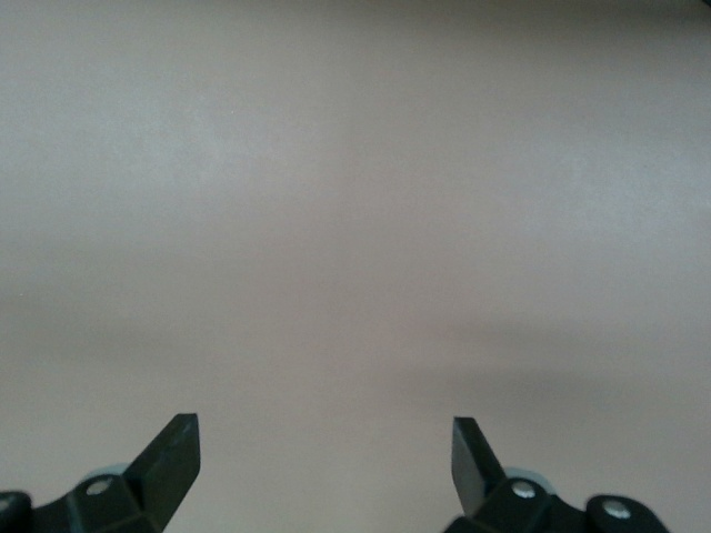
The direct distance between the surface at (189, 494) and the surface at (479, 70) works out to 69.4 cm.
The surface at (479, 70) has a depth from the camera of 52.7 cm.
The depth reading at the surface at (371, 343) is 57.7 cm.
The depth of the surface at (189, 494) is 60.9 cm.
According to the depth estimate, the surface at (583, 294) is 56.6 cm from the camera.
